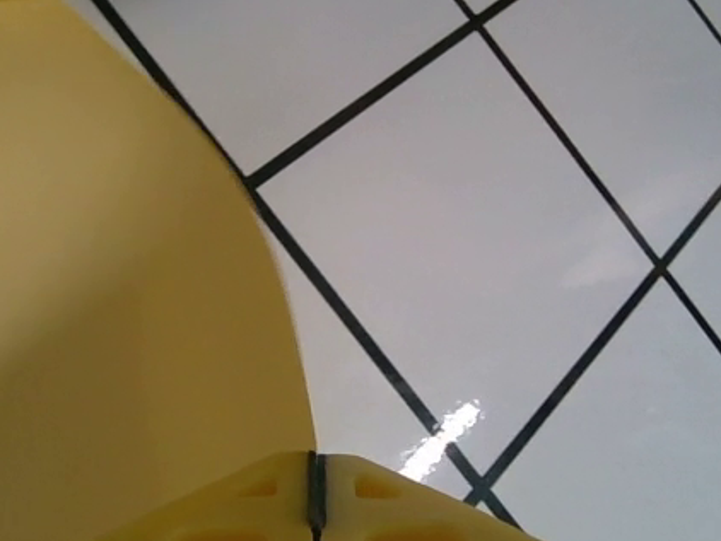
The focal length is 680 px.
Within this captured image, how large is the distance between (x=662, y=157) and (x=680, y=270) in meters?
0.04

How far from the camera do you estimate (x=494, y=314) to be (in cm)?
19.6

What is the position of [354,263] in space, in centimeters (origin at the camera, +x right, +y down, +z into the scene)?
(-0.2, -0.2, 18.0)

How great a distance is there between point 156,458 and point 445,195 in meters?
0.11

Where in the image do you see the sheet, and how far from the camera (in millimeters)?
(21, 256), 143 millimeters

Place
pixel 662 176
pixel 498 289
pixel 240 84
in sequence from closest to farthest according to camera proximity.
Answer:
1. pixel 240 84
2. pixel 498 289
3. pixel 662 176

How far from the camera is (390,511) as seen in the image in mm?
76

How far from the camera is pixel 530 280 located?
20.4 centimetres

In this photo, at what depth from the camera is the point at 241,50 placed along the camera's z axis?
0.18m

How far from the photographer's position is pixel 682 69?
10.13 inches

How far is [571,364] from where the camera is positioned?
20.4 cm

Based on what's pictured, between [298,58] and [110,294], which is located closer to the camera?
[110,294]

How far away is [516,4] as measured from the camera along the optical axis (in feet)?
0.75

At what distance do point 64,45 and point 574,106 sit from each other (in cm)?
16.0

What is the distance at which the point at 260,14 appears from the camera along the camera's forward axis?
7.23 inches

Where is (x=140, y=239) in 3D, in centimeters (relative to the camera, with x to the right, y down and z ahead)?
(-5.1, -0.7, 15.5)

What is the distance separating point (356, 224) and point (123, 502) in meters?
0.09

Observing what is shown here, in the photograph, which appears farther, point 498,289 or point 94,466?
point 498,289
